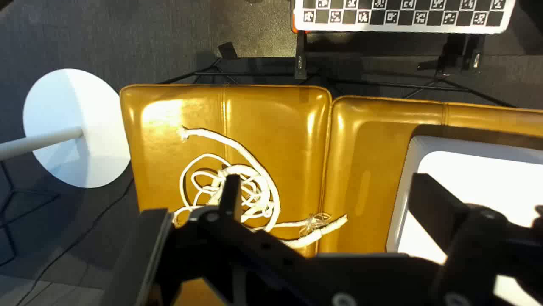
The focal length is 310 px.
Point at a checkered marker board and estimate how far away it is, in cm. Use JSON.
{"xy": [436, 16], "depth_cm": 45.6}
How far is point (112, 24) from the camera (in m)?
1.401
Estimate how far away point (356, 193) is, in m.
0.654
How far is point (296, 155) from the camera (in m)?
0.649
